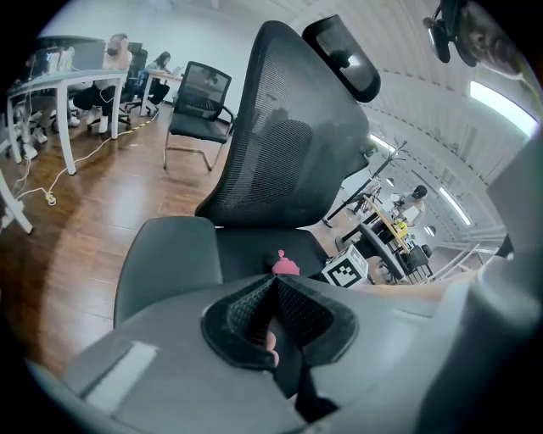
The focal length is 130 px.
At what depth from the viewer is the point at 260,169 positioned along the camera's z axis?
283 millimetres

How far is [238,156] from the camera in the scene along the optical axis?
23.9 cm

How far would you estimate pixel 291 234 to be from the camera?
0.486 metres

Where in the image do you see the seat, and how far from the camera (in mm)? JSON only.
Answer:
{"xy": [254, 250], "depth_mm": 357}

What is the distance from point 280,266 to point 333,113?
0.456m

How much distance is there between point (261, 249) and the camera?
1.221 feet

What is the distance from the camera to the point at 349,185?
132.52 inches

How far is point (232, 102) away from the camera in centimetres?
211.2

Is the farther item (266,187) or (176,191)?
(176,191)

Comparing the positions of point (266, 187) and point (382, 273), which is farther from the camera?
point (382, 273)

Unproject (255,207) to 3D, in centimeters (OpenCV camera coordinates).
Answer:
(-4.5, -2.1, 34.1)

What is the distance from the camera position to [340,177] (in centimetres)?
44.5

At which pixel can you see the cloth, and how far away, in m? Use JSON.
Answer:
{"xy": [284, 264], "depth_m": 0.322}

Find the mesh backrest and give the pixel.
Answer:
(288, 136)

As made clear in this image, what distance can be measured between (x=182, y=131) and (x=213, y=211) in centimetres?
87.6

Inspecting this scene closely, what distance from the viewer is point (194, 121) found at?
889 millimetres

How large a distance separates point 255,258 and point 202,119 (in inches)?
56.98

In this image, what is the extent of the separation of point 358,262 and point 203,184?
1.199 meters

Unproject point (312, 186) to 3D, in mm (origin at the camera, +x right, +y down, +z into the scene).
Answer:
(130, -91, 400)

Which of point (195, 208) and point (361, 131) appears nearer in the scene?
point (361, 131)
